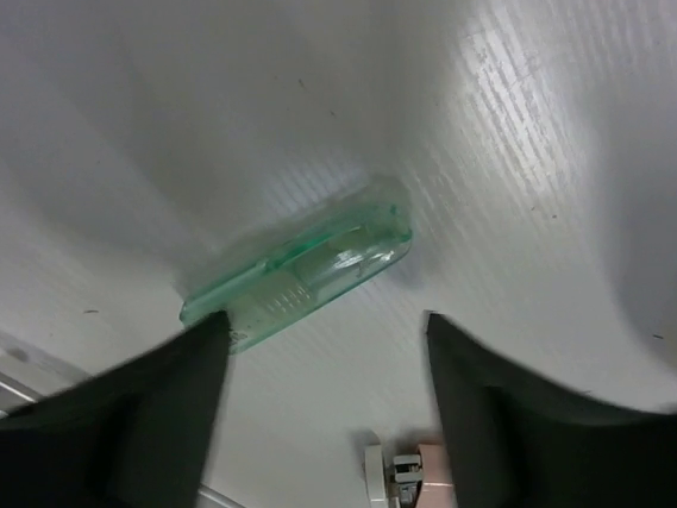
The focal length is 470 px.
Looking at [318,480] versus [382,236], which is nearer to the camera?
[382,236]

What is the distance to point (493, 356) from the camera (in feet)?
0.334

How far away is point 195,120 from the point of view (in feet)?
0.406

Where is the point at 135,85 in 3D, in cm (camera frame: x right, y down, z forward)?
(-5.1, -4.2, 11.8)

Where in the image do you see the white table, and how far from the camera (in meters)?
[533,120], 0.120 meters

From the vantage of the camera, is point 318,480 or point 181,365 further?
point 318,480

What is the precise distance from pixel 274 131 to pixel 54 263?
3.61 inches

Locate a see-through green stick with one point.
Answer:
(301, 269)

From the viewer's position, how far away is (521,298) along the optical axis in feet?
0.527

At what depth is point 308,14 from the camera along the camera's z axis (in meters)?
0.107

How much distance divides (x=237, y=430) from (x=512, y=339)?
0.439ft

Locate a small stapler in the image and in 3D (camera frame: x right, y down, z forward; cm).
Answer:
(413, 501), at (3.7, 12.1, 22.4)

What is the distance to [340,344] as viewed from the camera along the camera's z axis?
0.179m

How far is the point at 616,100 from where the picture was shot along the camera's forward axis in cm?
11.6

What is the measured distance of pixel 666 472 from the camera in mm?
41

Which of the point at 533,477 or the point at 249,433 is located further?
the point at 249,433

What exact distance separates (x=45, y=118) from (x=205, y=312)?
7.1 cm

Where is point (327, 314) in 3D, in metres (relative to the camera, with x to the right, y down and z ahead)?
(-0.004, 0.022, 0.169)

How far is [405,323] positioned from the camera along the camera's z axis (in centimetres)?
17.0

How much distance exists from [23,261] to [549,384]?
16.3 cm
